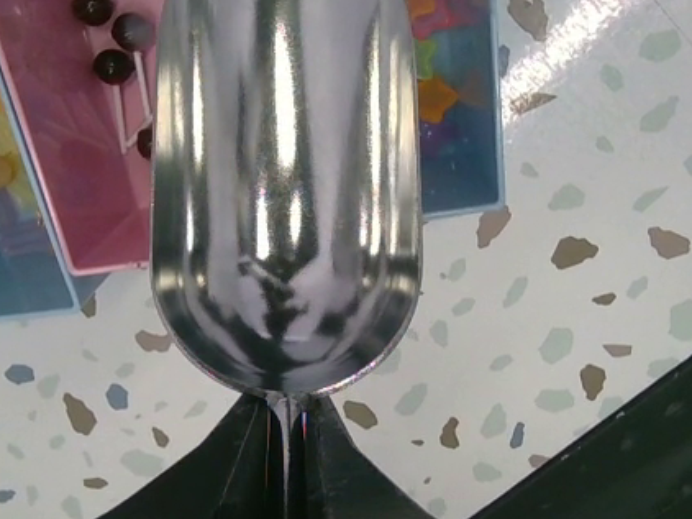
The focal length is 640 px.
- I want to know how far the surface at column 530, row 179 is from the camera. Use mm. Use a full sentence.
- Relative to the camera, the surface at column 530, row 179 sits at a depth of 274 millimeters.
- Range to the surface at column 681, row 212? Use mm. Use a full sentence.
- The distance between the lens and the surface at column 681, row 212 is 278 millimeters.
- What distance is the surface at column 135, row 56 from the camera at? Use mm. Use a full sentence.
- The surface at column 135, row 56 sits 249 millimeters from the camera.
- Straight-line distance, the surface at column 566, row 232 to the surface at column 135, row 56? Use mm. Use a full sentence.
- The real-world distance between the surface at column 566, row 232 and the surface at column 135, row 56 is approximately 193 millimeters.
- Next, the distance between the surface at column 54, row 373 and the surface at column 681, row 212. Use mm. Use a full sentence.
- The real-world distance between the surface at column 54, row 373 and the surface at column 681, row 212 is approximately 304 millimeters.
